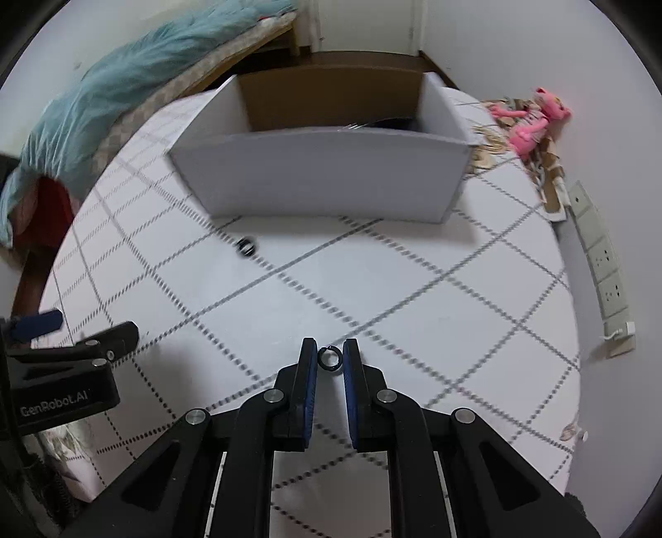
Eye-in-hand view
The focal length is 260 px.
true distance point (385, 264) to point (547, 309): 13 cm
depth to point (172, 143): 12 cm
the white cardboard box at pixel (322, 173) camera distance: 14 cm
